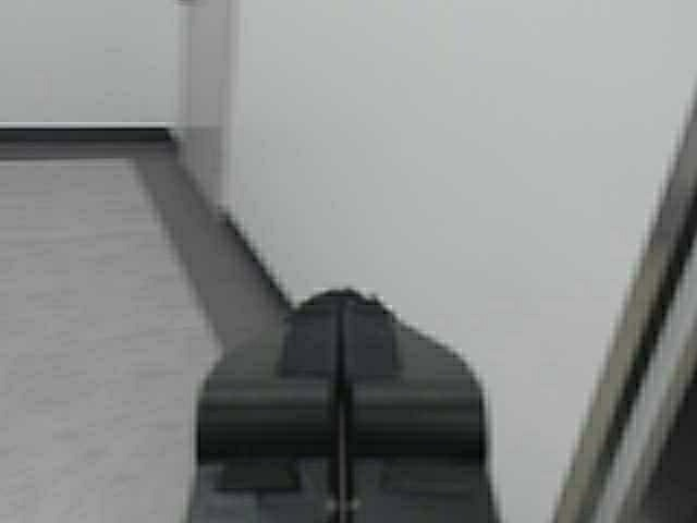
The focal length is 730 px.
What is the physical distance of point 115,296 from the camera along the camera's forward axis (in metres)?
1.89

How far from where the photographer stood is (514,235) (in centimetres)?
96.8

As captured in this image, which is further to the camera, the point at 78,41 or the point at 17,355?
the point at 78,41

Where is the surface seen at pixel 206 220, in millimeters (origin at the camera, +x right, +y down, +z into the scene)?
(-485, -214, 2445)

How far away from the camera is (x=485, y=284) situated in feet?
3.40

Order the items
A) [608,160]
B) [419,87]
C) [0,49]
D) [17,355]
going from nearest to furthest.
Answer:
1. [608,160]
2. [419,87]
3. [17,355]
4. [0,49]

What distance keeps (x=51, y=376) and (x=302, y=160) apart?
2.394ft

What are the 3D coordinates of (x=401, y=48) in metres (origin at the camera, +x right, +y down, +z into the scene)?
(0.087, -0.403, 1.237)

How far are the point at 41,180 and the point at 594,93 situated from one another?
89.66 inches

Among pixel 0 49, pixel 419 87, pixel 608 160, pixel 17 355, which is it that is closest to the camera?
pixel 608 160

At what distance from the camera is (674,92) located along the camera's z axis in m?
0.72

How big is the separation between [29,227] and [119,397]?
977mm

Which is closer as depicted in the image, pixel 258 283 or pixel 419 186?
pixel 419 186

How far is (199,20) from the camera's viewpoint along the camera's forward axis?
2.59m

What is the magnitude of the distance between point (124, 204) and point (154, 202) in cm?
10.3

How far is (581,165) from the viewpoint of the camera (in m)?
0.85

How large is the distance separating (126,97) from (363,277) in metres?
2.01

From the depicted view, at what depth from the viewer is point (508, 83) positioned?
0.97 meters

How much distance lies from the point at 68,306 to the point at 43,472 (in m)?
0.62

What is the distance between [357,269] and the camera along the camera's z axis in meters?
1.43

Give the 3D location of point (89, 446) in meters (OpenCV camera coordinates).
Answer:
(-0.488, 0.305, 1.359)

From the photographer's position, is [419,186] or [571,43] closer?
[571,43]

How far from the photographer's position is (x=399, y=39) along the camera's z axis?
1240 millimetres
